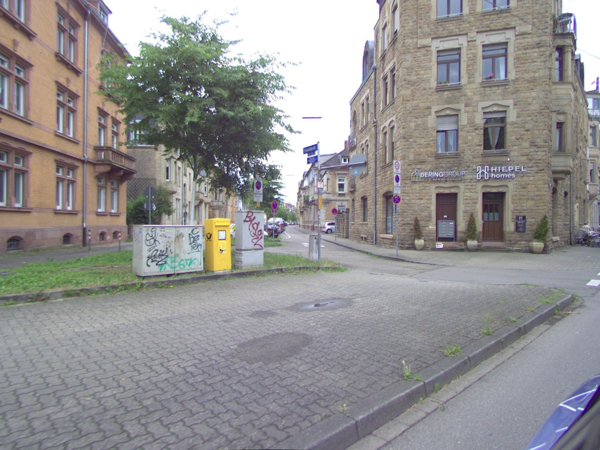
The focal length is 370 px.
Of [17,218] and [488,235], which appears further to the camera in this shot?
[488,235]

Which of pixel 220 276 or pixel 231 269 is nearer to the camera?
pixel 220 276

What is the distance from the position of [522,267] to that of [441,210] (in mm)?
7322

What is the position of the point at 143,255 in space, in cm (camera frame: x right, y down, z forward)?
(-318, 59, 736)

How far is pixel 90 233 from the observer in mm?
20696

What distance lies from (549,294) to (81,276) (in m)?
9.57

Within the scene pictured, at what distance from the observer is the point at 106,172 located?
22.9m

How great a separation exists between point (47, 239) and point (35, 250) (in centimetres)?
103

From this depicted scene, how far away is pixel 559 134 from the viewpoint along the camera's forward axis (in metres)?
20.9

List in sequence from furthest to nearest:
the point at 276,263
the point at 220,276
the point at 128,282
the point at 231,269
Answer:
1. the point at 276,263
2. the point at 231,269
3. the point at 220,276
4. the point at 128,282

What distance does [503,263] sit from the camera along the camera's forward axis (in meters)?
15.6

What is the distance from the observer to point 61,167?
1824 cm

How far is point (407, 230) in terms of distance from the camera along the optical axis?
69.7 ft

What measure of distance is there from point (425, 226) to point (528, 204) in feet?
16.3

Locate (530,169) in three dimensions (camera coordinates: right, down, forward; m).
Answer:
(11.58, -2.69, 19.69)

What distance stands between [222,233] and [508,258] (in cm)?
1357

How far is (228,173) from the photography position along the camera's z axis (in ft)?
46.3

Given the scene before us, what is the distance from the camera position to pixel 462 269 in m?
13.4

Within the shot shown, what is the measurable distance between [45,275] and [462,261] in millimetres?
14783

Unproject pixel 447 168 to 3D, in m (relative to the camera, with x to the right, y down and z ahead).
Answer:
(7.90, -2.91, 20.70)

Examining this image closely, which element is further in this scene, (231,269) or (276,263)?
(276,263)

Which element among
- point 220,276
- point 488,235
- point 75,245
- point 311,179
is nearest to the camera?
point 220,276

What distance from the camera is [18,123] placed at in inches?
579
